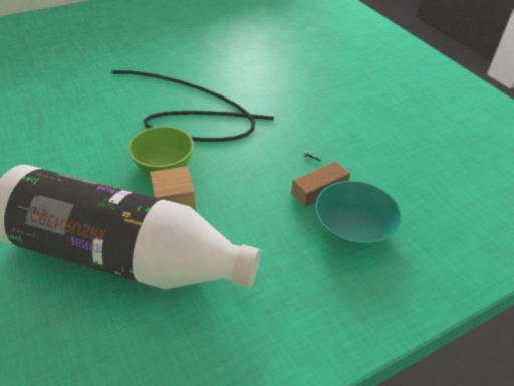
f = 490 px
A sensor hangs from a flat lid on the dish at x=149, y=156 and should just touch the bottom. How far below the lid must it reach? approximately 1.9 cm
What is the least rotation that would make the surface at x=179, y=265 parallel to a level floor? approximately 66°
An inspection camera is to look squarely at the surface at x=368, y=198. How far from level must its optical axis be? approximately 26°
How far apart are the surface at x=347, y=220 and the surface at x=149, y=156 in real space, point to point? approximately 20.6 cm
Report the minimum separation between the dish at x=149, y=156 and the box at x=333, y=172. approximately 10.1 cm
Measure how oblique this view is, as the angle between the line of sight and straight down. approximately 45°
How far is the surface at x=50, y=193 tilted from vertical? approximately 80°
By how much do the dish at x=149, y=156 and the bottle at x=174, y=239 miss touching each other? approximately 5.3 cm
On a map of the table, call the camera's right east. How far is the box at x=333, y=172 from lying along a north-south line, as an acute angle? approximately 55°
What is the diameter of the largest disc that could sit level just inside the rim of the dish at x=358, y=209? approximately 7.1 cm
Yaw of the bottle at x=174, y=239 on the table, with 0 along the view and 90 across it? approximately 74°
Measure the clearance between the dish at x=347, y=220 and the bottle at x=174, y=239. approximately 6.7 cm
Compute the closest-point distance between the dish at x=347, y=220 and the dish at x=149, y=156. approximately 12.9 cm
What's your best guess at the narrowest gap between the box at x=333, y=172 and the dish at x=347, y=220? approximately 0.7 cm
